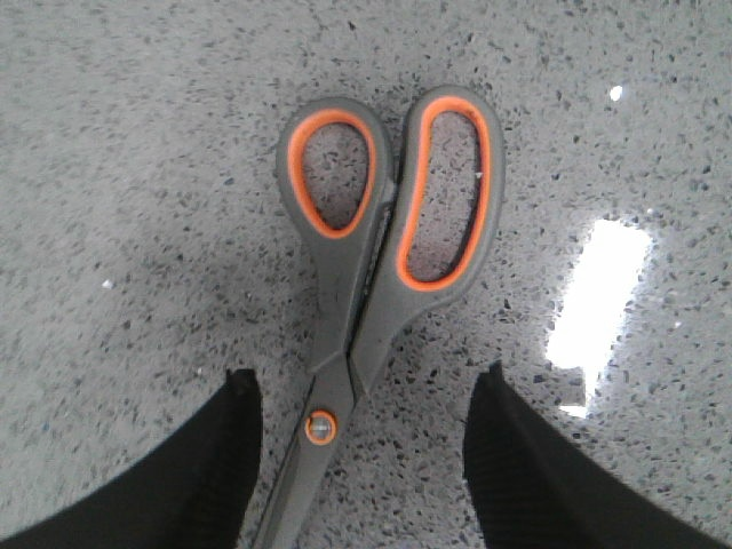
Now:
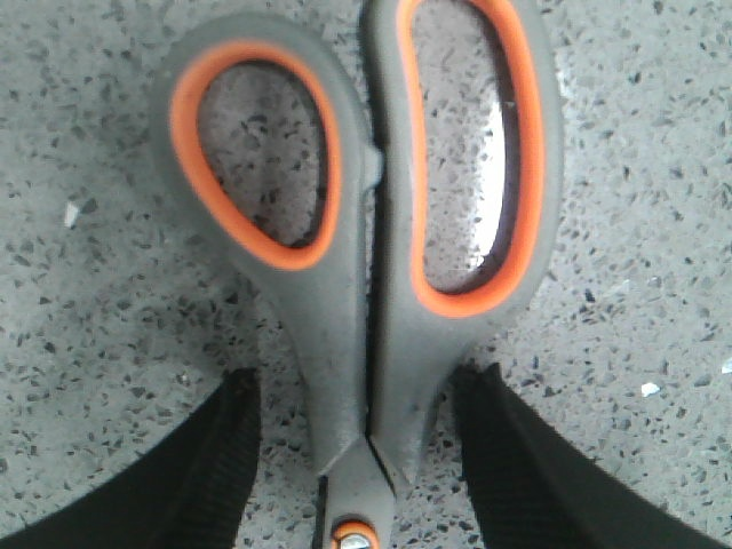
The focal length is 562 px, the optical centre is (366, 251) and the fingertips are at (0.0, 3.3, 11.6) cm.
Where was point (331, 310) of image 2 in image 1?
[345, 267]
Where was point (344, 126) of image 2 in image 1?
[380, 164]
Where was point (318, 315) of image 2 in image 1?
[337, 267]
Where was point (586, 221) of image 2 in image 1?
[512, 255]
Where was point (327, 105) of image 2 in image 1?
[372, 151]
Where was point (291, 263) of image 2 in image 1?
[328, 233]
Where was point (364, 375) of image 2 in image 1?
[354, 315]
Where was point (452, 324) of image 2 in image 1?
[413, 294]
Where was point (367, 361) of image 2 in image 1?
[359, 307]
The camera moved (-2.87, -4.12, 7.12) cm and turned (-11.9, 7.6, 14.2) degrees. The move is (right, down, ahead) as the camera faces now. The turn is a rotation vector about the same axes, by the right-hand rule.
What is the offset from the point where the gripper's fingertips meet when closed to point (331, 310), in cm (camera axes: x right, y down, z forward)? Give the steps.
Same point in image 1: (345, 267)
Lens distortion: small
Corrected for the turn = (345, 267) rotated by (11.9, -7.6, -14.2) degrees = (259, 164)
Shift in y = 164 - 310 = -146 px
Pixels from centre = 164 - 251 = -87 px
Depth = (focal length * move down - pixels from centre * move ahead) / shift = (562 * (-4.12) - (-87) * 7.12) / (-146) = (-2315.44 - (-619.44)) / (-146) = -1696 / (-146) = 11.6 cm
Right of the camera = (x - centre x) * depth / focal length = (331 - 366) * 11.6 / 562 = -0.7 cm
Down from the camera = (y - centre y) * depth / focal length = (310 - 251) * 11.6 / 562 = 1.2 cm
Offset = (right, down, depth) - fingertips = (-0.7, 1.2, 11.6) - (0.0, 3.3, 11.6) = (-0.7, -2.1, 0.0) cm
If I closed now, would that point be between the fingertips? no
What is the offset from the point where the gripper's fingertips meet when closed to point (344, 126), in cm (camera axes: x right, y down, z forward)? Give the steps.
Same point in image 1: (380, 164)
Lens distortion: small
Corrected for the turn = (380, 164) rotated by (11.9, -7.6, -14.2) degrees = (266, 47)
Shift in y = 47 - 126 = -79 px
Pixels from centre = 47 - 251 = -204 px
Depth = (focal length * move down - pixels from centre * move ahead) / shift = (562 * (-4.12) - (-204) * 7.12) / (-79) = (-2315.44 - (-1452.48)) / (-79) = -862.96 / (-79) = 10.9 cm
Right of the camera = (x - centre x) * depth / focal length = (344 - 366) * 10.9 / 562 = -0.4 cm
Down from the camera = (y - centre y) * depth / focal length = (126 - 251) * 10.9 / 562 = -2.4 cm
Offset = (right, down, depth) - fingertips = (-0.4, -2.4, 10.9) - (0.0, 3.3, 11.6) = (-0.4, -5.7, -0.7) cm
If I closed now, would that point be between the fingertips? no
